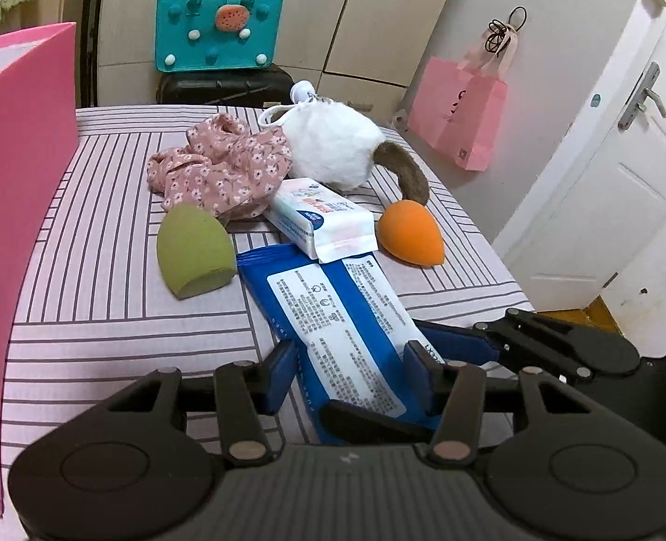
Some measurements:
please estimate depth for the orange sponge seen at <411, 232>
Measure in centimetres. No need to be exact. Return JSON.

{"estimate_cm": 22}

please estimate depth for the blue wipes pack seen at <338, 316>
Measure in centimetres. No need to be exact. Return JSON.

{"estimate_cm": 17}

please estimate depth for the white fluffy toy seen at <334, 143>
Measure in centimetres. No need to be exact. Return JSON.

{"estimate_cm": 23}

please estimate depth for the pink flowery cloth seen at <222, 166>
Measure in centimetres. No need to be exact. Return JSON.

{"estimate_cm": 18}

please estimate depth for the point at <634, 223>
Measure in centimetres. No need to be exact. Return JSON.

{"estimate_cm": 93}

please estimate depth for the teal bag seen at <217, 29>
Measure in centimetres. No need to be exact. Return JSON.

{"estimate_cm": 63}

